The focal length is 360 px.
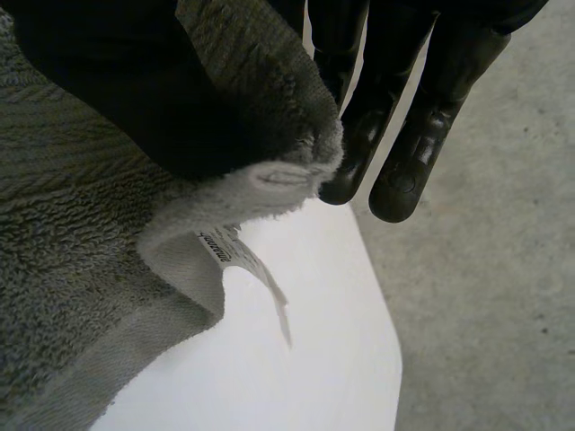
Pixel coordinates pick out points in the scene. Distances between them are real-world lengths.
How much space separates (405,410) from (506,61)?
57.6 cm

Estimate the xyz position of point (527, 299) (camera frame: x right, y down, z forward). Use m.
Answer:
(0.354, 0.126, 0.510)

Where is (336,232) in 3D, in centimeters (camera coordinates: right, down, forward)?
(7.2, 2.7, 48.8)

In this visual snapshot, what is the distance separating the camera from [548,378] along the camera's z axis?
1.708 ft

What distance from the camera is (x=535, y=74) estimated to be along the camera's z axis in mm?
453

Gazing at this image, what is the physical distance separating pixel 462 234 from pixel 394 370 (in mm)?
229

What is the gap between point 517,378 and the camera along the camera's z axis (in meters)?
0.54

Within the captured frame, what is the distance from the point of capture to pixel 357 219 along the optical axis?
0.58 m

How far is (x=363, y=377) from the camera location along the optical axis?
1.384ft

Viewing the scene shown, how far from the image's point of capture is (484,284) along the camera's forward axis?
0.53 metres

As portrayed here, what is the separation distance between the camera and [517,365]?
533 mm

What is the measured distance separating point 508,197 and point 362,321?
0.27m

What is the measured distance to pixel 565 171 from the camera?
46.2 cm

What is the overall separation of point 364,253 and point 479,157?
218 millimetres

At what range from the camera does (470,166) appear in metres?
0.50

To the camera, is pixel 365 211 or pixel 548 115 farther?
pixel 365 211

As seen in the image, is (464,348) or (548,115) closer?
(548,115)

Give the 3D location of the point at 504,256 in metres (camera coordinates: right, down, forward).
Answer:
(0.320, 0.064, 0.510)

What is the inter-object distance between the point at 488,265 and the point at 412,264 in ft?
0.35

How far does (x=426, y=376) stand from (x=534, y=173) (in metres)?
0.36
